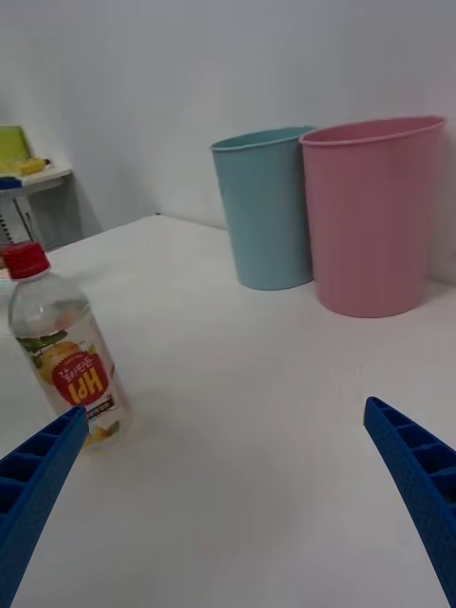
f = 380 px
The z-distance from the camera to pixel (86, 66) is 43.0 inches.
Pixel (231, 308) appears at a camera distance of 22.4 inches.
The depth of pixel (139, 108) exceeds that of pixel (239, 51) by 13.0 inches.
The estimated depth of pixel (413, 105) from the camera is 18.3 inches.
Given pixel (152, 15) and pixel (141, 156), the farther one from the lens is pixel (141, 156).
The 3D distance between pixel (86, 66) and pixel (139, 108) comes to 11.6 inches.
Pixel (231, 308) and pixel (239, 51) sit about 17.7 inches from each other.
